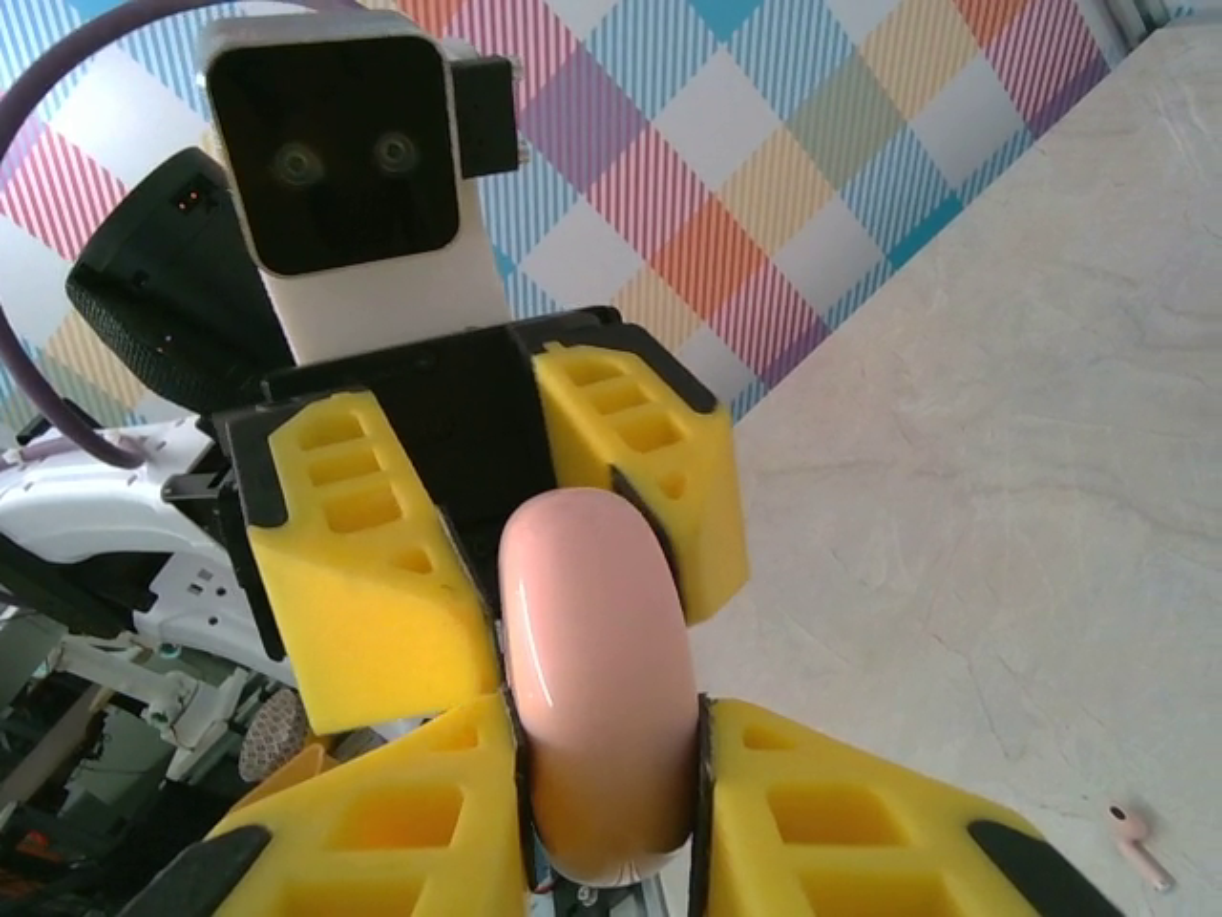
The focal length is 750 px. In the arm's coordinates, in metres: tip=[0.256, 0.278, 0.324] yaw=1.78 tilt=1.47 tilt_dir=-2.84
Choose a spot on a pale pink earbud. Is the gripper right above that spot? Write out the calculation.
Pale pink earbud: at (1131, 830)
Where the gripper would land: (613, 744)
Gap right in the image ≈ 0.013 m
Gap up in the image ≈ 0.112 m (measured in the arm's xy plane; from this camera angle, the point appears below the landing spot)
Image right, in the arm's axes = (cos(yaw), sin(yaw)) = (cos(1.78), sin(1.78)) = (-0.208, 0.978)
Image up, in the arm's axes = (-sin(yaw), cos(yaw)) = (-0.978, -0.208)
Move = gap right × image right + gap up × image up = 0.013 × (-0.208, 0.978) + 0.112 × (-0.978, -0.208) = (-0.112, -0.011) m
Target = tip + move = (0.256, 0.278) + (-0.112, -0.011) = (0.144, 0.267) m
Length of the move = √((-0.112)² + (-0.011)²) = 0.113 m
Lined up (within 0.02 m)? 0.113 ≥ 0.02, so no
